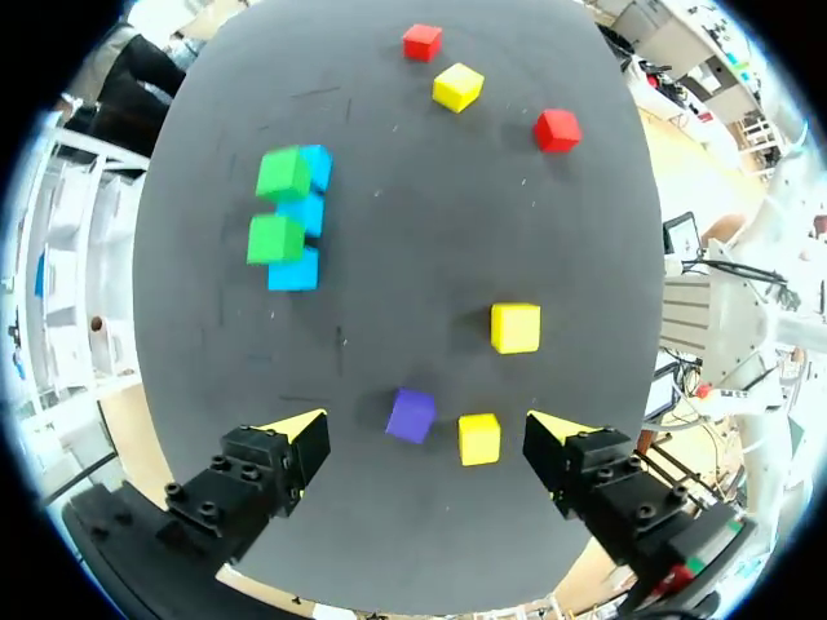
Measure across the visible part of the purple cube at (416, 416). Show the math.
Real size: about 3.2 cm
Edges: (393, 410), (434, 422)
Size in pixels = sqrt((434 - 393)^2 + (422 - 410)^2) = 43 px
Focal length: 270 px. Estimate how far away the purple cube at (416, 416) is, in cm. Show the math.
Depth = focal length * real size / size in pixels = 270 * 3.2 / 43 = 20.1 cm
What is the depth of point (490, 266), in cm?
21.1
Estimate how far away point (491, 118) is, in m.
0.197
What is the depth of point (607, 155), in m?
0.199
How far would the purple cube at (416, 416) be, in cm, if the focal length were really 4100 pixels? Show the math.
Depth = focal length * real size / size in pixels = 4100 * 3.2 / 43 = 305.1 cm
